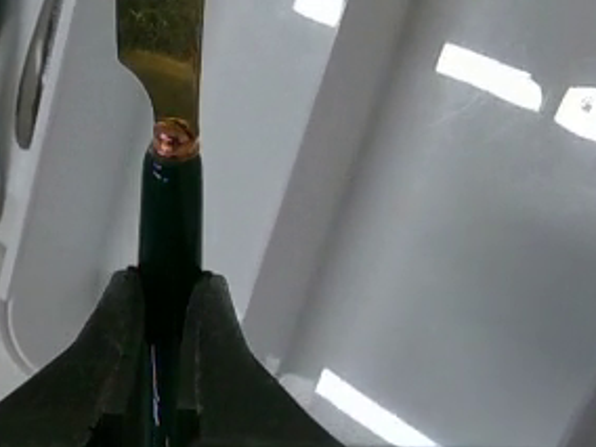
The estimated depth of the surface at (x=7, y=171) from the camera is 12.4 inches.
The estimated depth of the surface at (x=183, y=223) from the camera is 5.1 inches.
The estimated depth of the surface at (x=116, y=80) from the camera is 9.9 inches.
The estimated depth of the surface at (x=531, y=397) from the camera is 8.2 inches.
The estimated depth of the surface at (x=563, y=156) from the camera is 7.8 inches.
